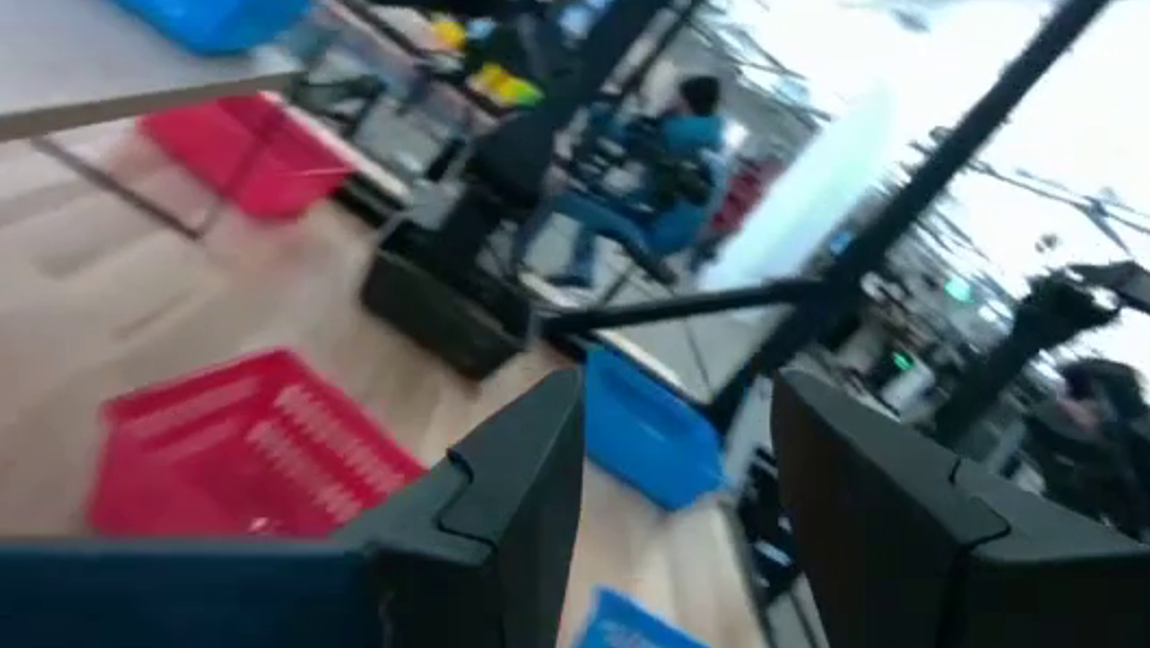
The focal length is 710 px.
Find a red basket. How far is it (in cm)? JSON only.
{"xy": [246, 455], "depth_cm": 36.2}
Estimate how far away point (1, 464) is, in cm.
28.5
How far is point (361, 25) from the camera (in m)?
1.728
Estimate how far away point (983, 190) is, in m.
3.460
